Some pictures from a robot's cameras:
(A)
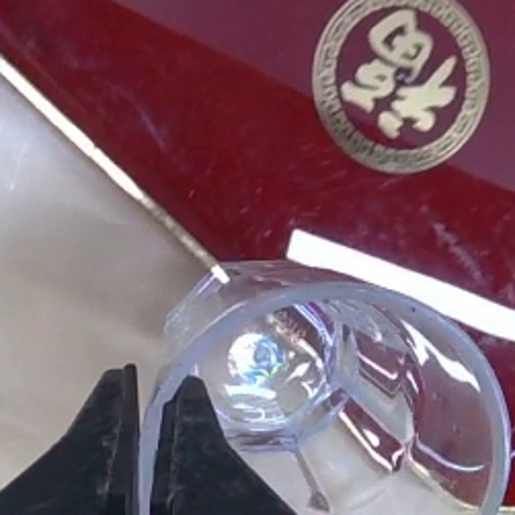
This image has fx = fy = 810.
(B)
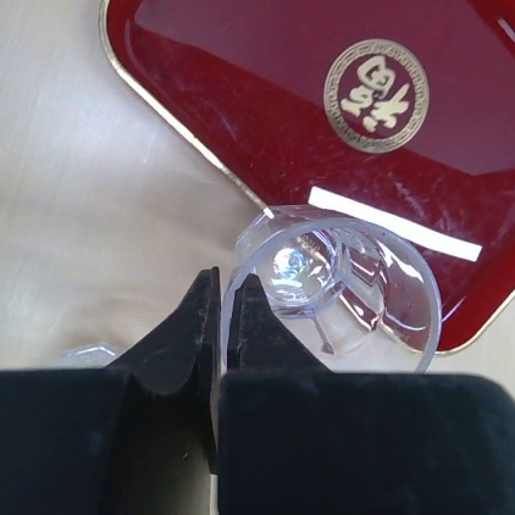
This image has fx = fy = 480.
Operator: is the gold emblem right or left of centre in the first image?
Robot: right
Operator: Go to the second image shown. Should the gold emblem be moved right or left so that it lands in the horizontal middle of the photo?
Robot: left
